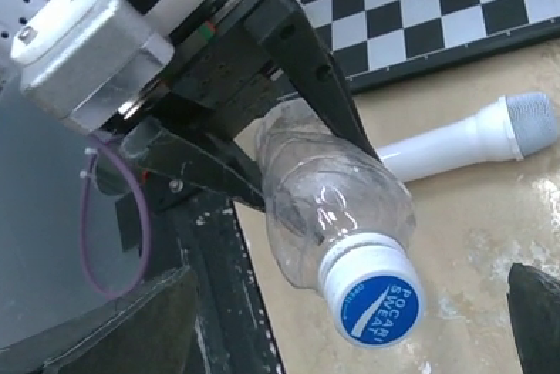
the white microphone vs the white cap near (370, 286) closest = The white cap
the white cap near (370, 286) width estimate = 0.028 meters
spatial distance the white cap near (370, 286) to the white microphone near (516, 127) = 0.272 meters
